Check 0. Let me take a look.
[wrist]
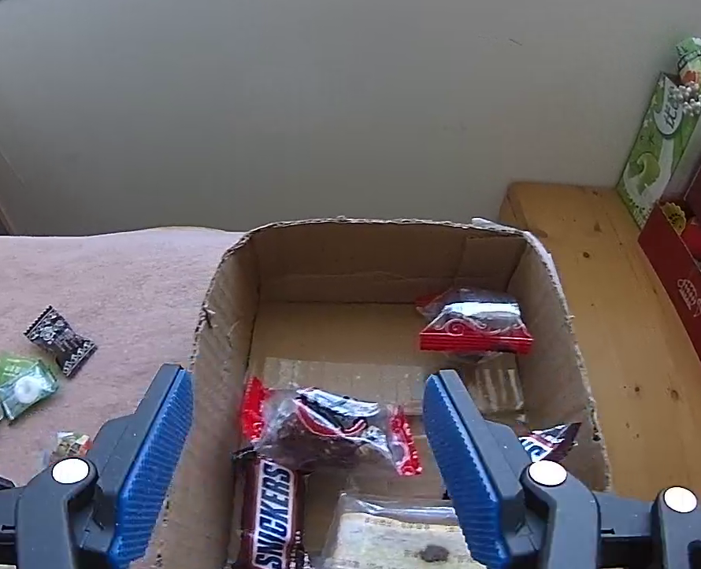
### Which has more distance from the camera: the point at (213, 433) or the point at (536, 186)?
The point at (536, 186)

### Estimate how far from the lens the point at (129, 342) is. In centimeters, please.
Approximately 28.2 cm

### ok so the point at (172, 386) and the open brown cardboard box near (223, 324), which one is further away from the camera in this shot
The open brown cardboard box near (223, 324)

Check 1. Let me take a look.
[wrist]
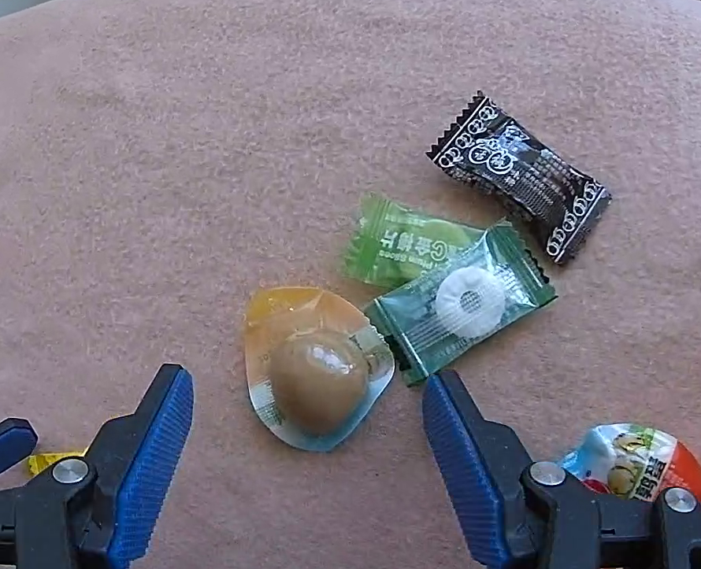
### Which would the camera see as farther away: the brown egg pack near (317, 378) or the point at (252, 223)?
The point at (252, 223)

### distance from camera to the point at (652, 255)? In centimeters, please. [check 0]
Approximately 66.8 cm

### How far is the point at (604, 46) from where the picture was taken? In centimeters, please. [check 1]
Approximately 13.9 cm

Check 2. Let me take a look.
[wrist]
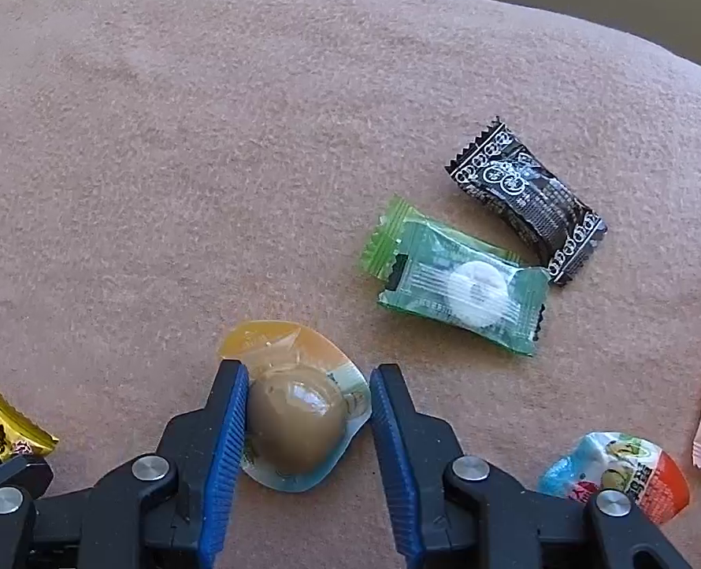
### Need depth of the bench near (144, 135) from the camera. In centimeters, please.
Approximately 16.2 cm

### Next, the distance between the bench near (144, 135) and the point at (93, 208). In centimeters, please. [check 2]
Approximately 3.3 cm

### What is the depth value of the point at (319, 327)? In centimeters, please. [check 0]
Approximately 28.8 cm

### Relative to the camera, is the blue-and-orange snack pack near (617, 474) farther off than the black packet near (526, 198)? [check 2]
No

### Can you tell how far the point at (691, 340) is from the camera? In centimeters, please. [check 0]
Approximately 58.0 cm

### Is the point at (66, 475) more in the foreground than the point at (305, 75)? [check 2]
Yes

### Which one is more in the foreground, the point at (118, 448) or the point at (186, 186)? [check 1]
The point at (118, 448)

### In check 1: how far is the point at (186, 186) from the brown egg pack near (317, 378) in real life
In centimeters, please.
Approximately 8.5 cm

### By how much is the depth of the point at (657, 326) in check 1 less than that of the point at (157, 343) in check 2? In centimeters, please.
2.2 cm

